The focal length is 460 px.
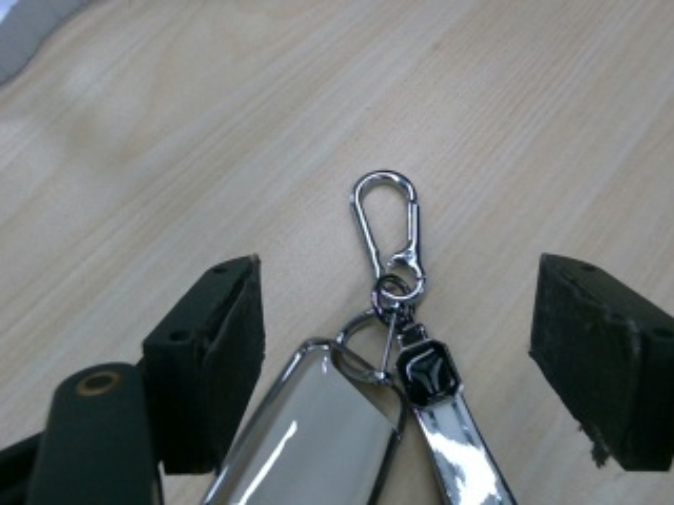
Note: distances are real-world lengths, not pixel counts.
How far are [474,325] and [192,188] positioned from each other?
0.337 ft

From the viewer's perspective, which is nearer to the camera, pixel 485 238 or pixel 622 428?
pixel 622 428

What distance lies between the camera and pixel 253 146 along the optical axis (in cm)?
16.1

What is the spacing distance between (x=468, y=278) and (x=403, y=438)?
52 millimetres

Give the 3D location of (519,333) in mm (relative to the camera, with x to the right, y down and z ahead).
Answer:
(56, 25, 137)

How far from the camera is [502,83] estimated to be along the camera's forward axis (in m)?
0.164

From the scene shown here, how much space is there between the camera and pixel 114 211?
6.13 inches

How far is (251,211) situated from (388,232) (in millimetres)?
46

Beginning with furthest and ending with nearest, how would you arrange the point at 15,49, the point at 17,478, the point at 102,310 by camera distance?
the point at 15,49 → the point at 102,310 → the point at 17,478

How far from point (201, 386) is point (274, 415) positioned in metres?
0.060

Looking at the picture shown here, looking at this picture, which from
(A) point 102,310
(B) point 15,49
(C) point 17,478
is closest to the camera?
(C) point 17,478

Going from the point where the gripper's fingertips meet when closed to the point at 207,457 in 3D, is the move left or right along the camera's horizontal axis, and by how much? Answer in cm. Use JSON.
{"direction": "left", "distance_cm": 3.6}

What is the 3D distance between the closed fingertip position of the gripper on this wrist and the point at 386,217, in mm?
42

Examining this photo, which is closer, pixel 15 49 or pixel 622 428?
pixel 622 428

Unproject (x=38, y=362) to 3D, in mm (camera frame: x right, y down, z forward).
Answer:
(-89, 33, 142)

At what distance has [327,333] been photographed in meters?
0.140

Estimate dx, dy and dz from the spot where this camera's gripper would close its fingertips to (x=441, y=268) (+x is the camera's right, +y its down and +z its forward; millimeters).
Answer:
(17, -2, 32)

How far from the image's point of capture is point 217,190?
0.156m

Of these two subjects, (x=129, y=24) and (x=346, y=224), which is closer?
(x=346, y=224)

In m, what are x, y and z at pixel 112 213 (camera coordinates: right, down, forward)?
(-0.074, -0.013, 0.156)

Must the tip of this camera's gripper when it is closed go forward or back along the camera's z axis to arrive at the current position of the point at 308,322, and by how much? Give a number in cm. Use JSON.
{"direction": "forward", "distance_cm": 2.9}

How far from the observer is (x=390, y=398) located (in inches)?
4.91

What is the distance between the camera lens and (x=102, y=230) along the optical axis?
15.4 cm

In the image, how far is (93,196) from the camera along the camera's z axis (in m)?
0.158

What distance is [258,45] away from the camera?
0.174 metres

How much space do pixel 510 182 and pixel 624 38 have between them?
0.260 ft

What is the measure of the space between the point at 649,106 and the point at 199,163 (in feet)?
0.533
